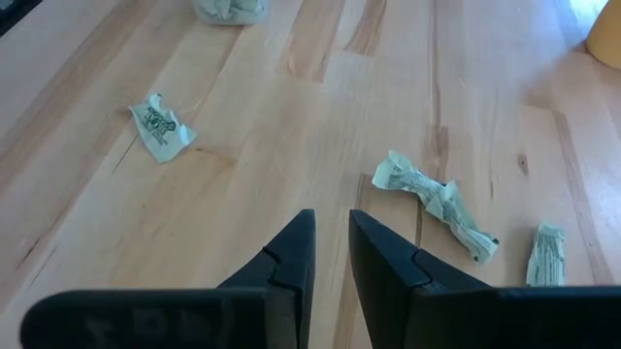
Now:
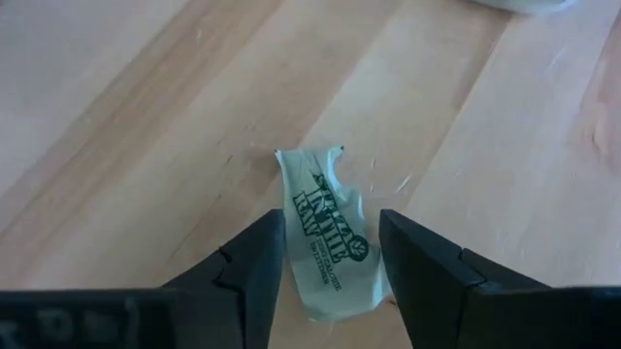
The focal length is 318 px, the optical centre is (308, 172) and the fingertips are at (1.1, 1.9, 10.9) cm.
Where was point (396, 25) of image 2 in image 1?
[185, 43]
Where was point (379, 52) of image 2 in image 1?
[178, 55]
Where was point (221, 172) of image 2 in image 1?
[103, 122]
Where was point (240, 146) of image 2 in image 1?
[111, 108]
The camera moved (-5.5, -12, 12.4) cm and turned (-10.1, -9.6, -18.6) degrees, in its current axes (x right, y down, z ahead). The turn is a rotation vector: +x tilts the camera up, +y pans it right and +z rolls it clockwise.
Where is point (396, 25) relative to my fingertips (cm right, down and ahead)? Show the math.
In image 1: (185, 43)
Lens distortion: small
Without the rotation = (185, 43) rotated by (10.1, 9.6, 18.6) degrees = (292, -48)
Parallax in x = 292 − 396 = -104 px
Pixels from centre = 292 − 308 = -16 px
Depth = (focal length × move right − pixels from centre × move ahead) / parallax = (318 × (-5.5) − (-16) × 12.4) / (-104) = (-1749 − (-198.4)) / (-104) = -1550.6 / (-104) = 14.9 cm
Right of the camera = (x − centre x) × depth / focal length = (396 − 308) × 14.9 / 318 = 4.1 cm
Down from the camera = (y − centre y) × depth / focal length = (25 − 172) × 14.9 / 318 = -6.9 cm
Offset = (right, down, depth) − fingertips = (4.1, -6.9, 14.9) − (1.1, 1.9, 10.9) = (3.0, -8.8, 4.0) cm
Would closing now pinch that exact spot? no
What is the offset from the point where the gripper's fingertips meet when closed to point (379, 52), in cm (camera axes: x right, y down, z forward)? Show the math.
In image 1: (178, 55)
Lens distortion: small
Without the rotation = (178, 55) rotated by (10.1, 9.6, 18.6) degrees = (281, -36)
Parallax in x = 281 − 379 = -98 px
Pixels from centre = 281 − 308 = -27 px
Depth = (focal length × move right − pixels from centre × move ahead) / parallax = (318 × (-5.5) − (-27) × 12.4) / (-98) = (-1749 − (-334.8)) / (-98) = -1414.2 / (-98) = 14.4 cm
Right of the camera = (x − centre x) × depth / focal length = (379 − 308) × 14.4 / 318 = 3.2 cm
Down from the camera = (y − centre y) × depth / focal length = (52 − 172) × 14.4 / 318 = -5.4 cm
Offset = (right, down, depth) − fingertips = (3.2, -5.4, 14.4) − (1.1, 1.9, 10.9) = (2.1, -7.3, 3.5) cm
Would closing now pinch that exact spot? no
